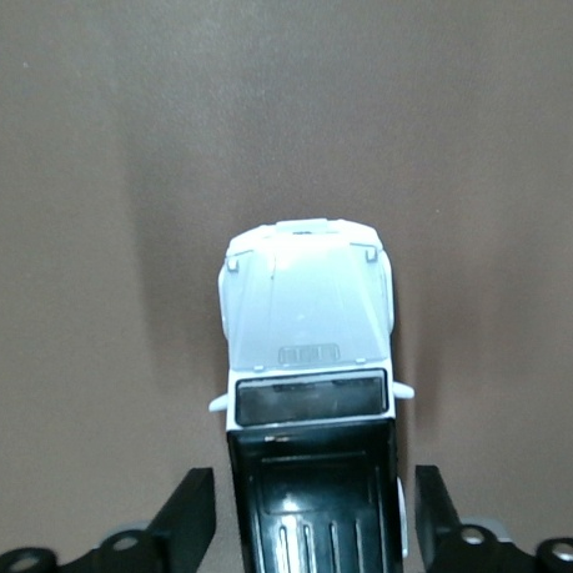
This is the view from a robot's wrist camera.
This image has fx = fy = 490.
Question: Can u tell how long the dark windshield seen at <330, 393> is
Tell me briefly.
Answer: I'd guess 1.5 inches.

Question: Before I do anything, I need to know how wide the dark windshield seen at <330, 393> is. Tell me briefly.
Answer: I'd estimate 0.5 inches.

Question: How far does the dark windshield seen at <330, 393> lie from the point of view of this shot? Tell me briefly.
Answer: 5.0 inches, roughly.

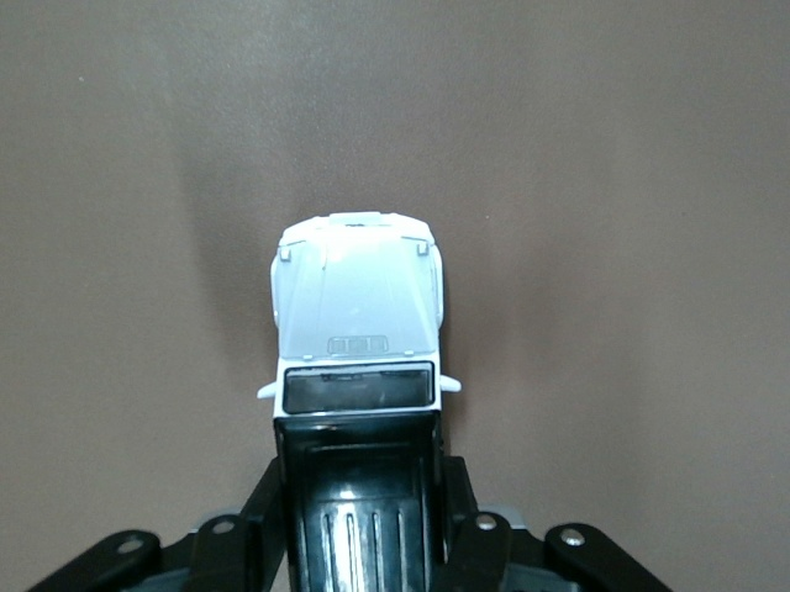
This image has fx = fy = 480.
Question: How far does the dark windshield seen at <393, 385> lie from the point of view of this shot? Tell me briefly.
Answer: 5.1 inches, roughly.

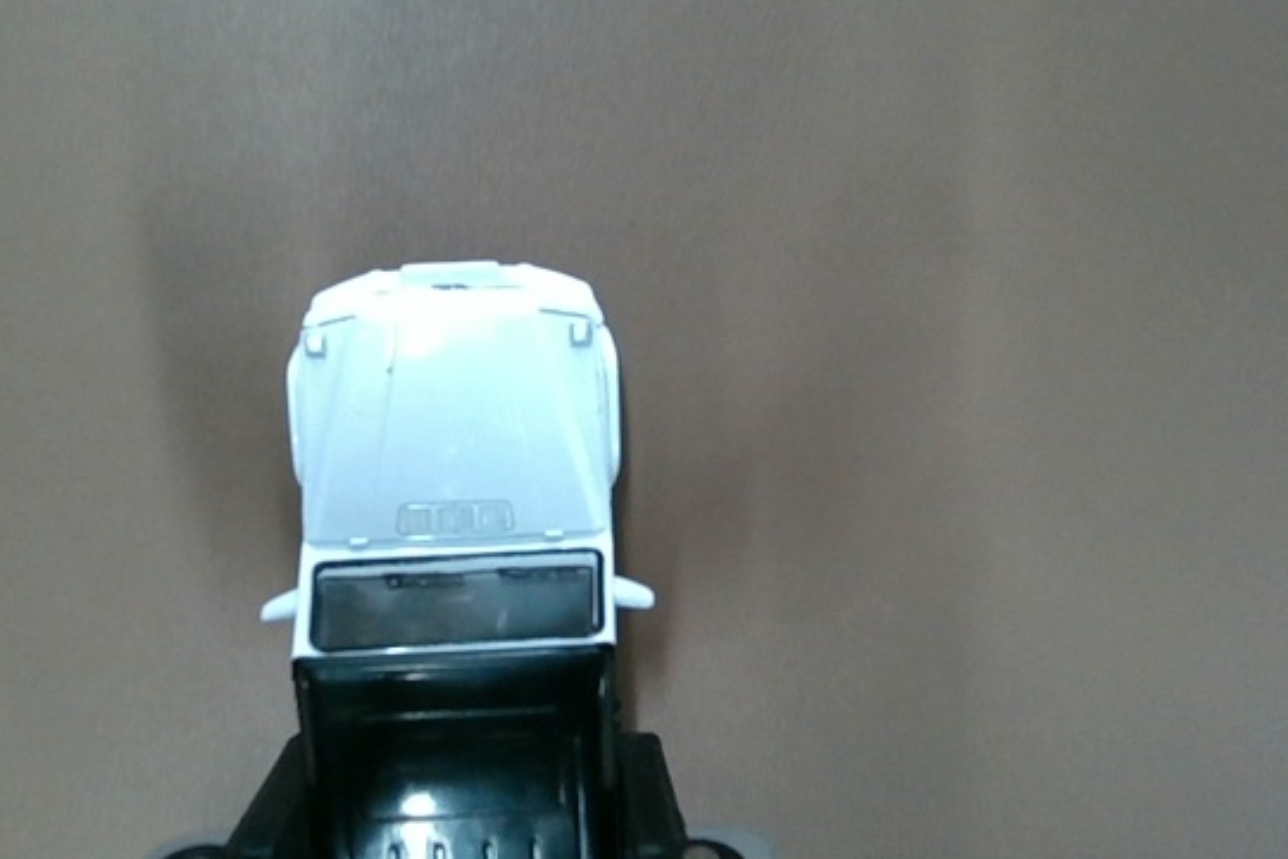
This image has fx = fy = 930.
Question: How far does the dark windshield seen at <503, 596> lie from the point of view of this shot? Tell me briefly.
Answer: 5.0 inches, roughly.

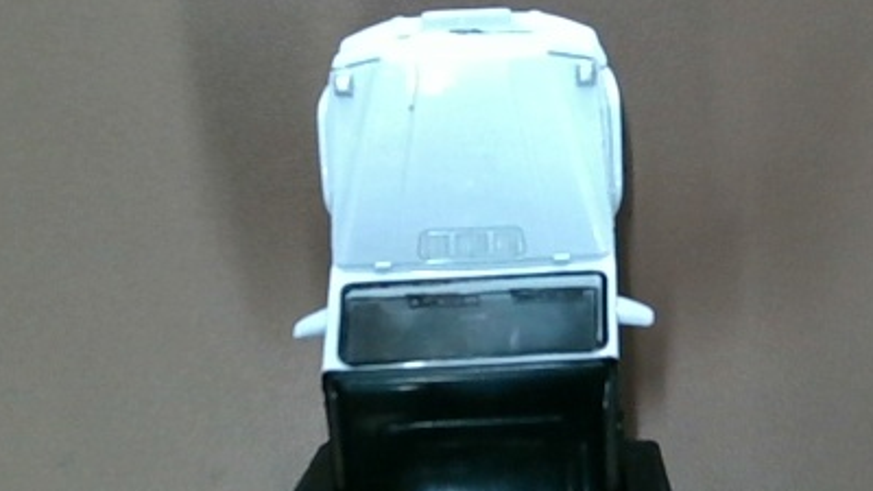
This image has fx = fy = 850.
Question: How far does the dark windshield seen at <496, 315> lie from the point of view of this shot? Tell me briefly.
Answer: 5.0 inches, roughly.

